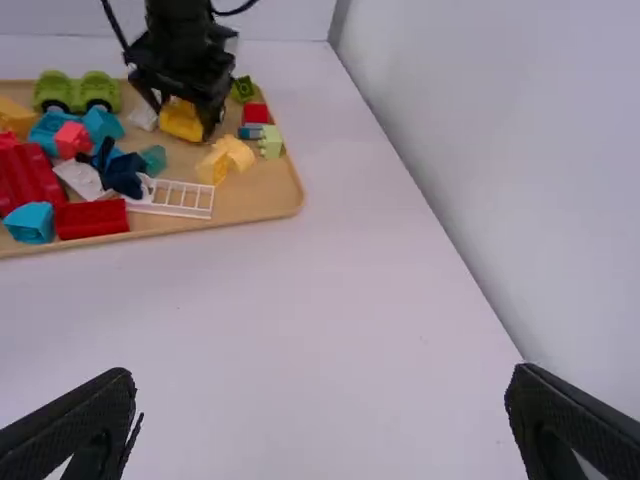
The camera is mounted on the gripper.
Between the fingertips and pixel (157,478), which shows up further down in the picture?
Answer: Pixel (157,478)
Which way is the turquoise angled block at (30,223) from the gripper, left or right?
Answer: Left
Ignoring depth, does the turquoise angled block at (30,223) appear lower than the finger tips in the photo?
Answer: No
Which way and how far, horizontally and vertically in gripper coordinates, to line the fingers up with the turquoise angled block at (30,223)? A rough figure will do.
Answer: 0.27 m left, then 0.07 m down
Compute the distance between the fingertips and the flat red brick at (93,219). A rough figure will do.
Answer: 0.38 m
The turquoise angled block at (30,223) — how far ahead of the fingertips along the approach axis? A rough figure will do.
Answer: 0.26 m
